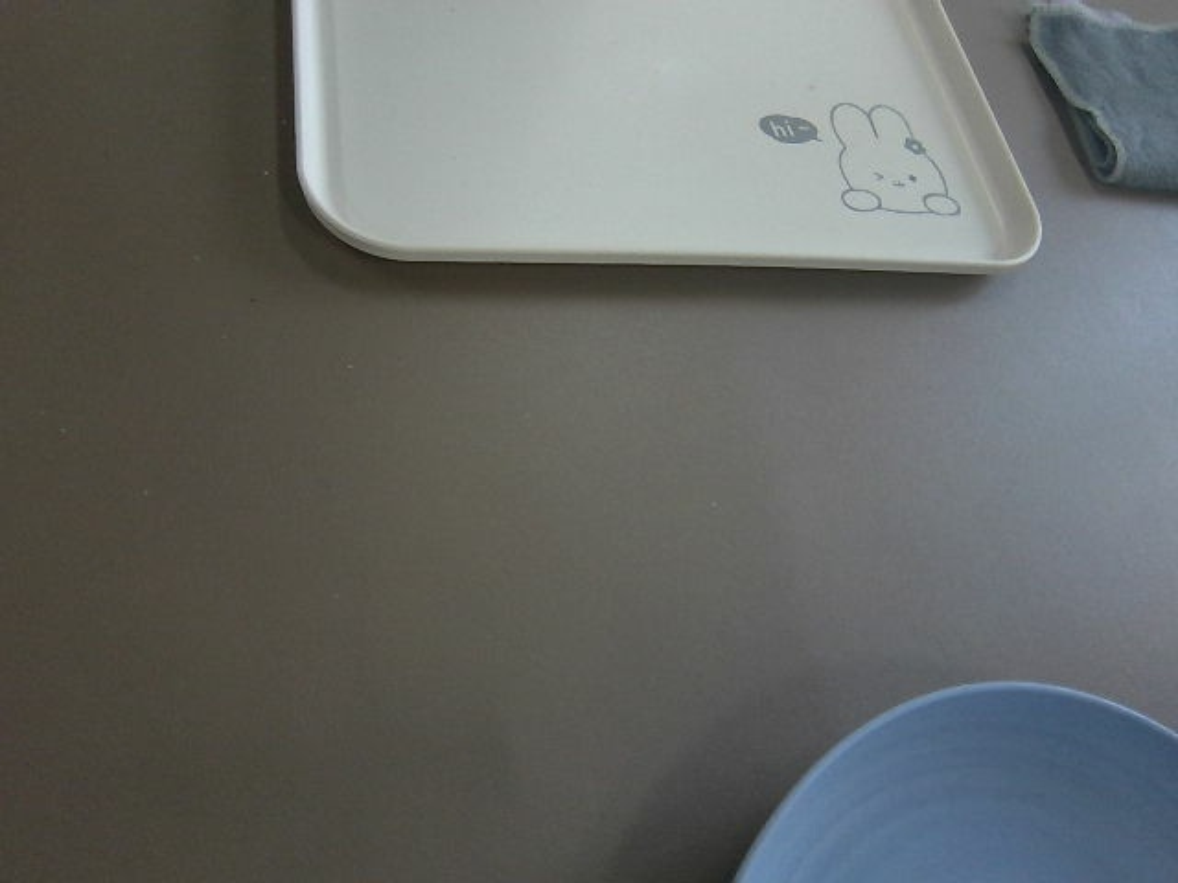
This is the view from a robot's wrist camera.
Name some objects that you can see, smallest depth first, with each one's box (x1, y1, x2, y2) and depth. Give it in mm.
- blue bowl: [736, 682, 1178, 883], 259 mm
- white tray: [293, 0, 1040, 272], 378 mm
- blue gray cloth: [1029, 2, 1178, 191], 455 mm

